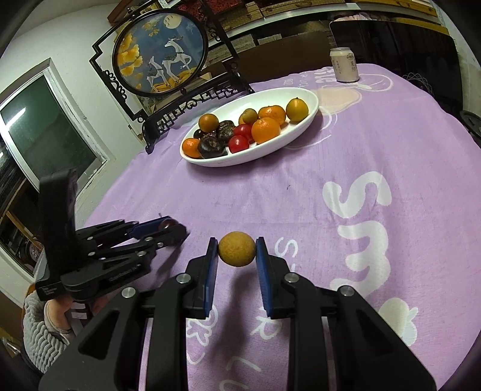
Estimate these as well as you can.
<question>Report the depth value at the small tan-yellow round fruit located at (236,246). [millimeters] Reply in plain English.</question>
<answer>From where the picture was taken, the small tan-yellow round fruit located at (236,246) is about 109 mm away.</answer>
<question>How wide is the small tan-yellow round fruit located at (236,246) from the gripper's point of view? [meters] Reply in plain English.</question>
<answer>Edge to edge, the small tan-yellow round fruit located at (236,246) spans 0.023 m.</answer>
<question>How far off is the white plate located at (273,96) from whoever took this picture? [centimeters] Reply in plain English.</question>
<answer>In this image, the depth of the white plate located at (273,96) is roughly 35.6 cm.</answer>
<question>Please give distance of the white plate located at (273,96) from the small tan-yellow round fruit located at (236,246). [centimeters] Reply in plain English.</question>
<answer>Measured point to point, the white plate located at (273,96) and the small tan-yellow round fruit located at (236,246) are 35.6 cm apart.</answer>
